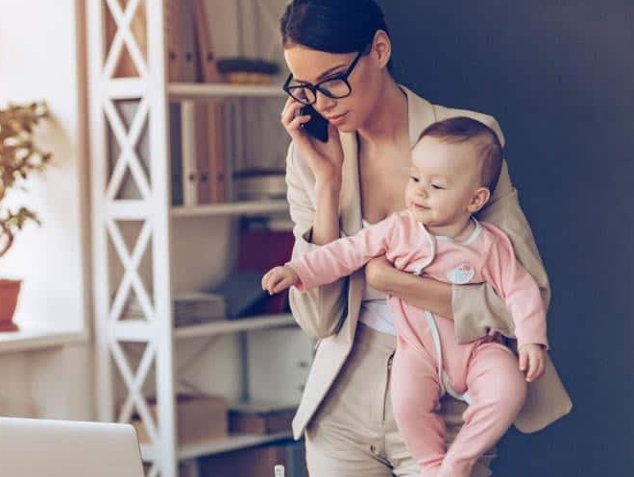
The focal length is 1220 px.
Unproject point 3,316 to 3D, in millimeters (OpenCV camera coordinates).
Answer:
(-1048, 260, 4084)

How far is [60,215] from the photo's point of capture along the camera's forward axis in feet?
13.9

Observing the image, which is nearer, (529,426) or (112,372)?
(529,426)

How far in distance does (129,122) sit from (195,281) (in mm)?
707

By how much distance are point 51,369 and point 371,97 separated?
2251 millimetres

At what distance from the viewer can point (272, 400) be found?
4552 millimetres

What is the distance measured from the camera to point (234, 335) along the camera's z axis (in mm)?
4612

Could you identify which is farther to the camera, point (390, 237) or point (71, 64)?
point (71, 64)

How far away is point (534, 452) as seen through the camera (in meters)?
3.83

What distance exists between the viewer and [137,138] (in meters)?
4.05

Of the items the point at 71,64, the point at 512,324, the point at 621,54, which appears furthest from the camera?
the point at 71,64

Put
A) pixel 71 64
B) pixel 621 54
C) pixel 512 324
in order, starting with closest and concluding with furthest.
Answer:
pixel 512 324
pixel 621 54
pixel 71 64

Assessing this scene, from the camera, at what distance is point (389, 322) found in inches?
94.3

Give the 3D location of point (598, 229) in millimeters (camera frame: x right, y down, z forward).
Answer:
(828, -25, 3570)

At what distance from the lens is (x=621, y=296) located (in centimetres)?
352

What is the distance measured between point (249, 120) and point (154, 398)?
1.08 meters

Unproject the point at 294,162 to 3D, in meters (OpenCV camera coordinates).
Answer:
(-0.05, -0.15, 2.48)

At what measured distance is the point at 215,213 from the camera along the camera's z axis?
417 centimetres

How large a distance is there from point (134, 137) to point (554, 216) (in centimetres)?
140

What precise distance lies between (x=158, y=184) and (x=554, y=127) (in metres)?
1.29

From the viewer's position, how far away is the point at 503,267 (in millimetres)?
2270

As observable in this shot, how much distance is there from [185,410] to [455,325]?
2149mm

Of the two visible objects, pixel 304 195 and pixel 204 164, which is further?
pixel 204 164
